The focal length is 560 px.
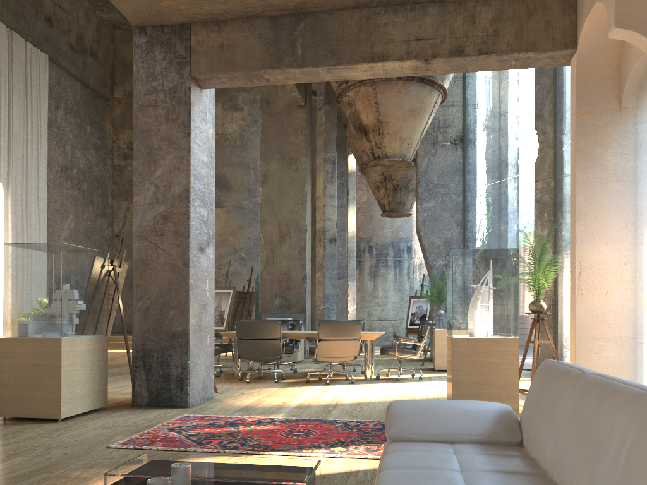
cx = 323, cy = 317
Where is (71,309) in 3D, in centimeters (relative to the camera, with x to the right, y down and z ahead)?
(-1216, -38, 2674)

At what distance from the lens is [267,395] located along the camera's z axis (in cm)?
653

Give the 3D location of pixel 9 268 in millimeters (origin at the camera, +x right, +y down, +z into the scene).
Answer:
(-25510, -4017, 45063)

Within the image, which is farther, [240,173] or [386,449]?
[240,173]

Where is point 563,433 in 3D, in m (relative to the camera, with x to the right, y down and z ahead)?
(0.77, 0.37, 1.79)

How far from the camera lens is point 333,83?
9.86m

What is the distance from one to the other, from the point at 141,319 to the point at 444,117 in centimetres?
840

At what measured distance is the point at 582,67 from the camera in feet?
16.5

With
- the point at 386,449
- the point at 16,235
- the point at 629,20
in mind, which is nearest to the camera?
the point at 386,449

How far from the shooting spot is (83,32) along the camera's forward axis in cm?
1847

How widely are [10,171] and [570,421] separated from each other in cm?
1651

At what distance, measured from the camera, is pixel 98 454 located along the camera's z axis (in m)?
3.64

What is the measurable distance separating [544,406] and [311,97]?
12215 mm

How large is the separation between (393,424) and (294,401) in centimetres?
370

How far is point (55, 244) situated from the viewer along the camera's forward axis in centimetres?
3825

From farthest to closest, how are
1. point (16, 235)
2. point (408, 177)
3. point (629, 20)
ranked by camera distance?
point (16, 235), point (408, 177), point (629, 20)

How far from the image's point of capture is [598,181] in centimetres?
500

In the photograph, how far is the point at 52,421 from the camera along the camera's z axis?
4795 millimetres

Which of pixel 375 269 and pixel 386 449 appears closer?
pixel 386 449

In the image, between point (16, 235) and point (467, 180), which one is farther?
point (467, 180)

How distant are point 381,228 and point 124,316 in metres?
9.90

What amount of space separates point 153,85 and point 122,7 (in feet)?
2.35

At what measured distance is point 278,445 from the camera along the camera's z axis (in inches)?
152
